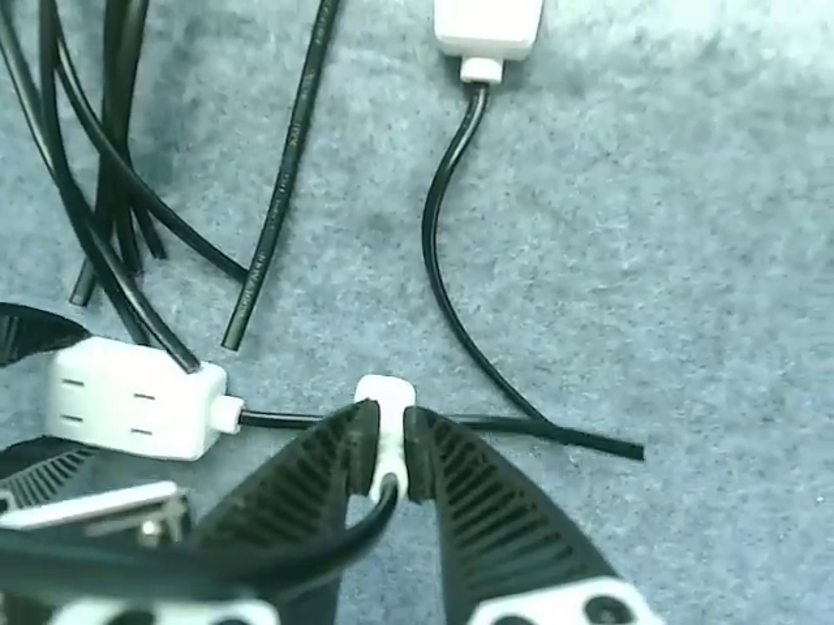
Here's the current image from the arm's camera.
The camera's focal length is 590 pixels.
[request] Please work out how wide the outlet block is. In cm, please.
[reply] 3.1
